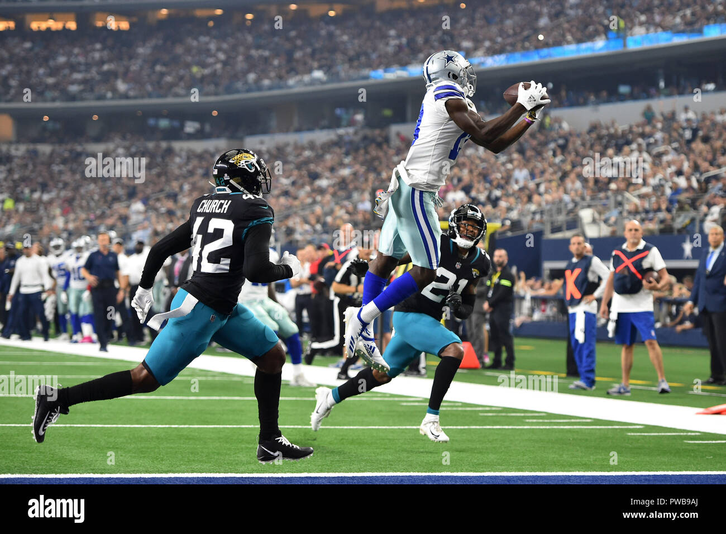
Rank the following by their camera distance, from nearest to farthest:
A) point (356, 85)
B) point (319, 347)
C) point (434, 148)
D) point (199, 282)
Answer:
point (199, 282)
point (434, 148)
point (319, 347)
point (356, 85)

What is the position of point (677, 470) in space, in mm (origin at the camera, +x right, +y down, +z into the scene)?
(2143, 1389, 6242)

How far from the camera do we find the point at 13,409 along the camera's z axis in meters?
9.15

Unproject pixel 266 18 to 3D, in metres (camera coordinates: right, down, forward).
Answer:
(-5.22, -13.41, 49.31)

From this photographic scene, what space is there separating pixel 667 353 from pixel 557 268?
5850mm

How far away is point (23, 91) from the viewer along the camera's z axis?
4884 centimetres

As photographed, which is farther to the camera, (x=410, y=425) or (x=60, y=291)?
(x=60, y=291)

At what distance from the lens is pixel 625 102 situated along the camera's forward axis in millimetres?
34250

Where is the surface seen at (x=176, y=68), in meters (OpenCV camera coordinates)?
(-9.90, -10.53, 48.66)

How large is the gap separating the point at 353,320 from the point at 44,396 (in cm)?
245

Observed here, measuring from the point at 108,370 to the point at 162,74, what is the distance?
38.0 metres

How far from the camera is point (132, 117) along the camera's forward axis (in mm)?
50531

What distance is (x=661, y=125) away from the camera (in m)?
29.6

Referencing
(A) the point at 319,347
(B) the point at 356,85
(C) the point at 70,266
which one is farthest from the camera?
(B) the point at 356,85

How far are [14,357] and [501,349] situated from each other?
8.30m

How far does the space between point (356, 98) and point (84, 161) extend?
14.7 meters

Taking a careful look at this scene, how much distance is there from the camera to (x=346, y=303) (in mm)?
13805

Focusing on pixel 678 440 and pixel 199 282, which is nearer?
pixel 199 282

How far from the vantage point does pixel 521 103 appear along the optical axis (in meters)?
6.42

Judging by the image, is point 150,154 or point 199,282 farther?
point 150,154

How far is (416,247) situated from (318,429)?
1891 millimetres

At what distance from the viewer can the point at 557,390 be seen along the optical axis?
39.7ft

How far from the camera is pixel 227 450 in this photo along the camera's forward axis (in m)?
6.86
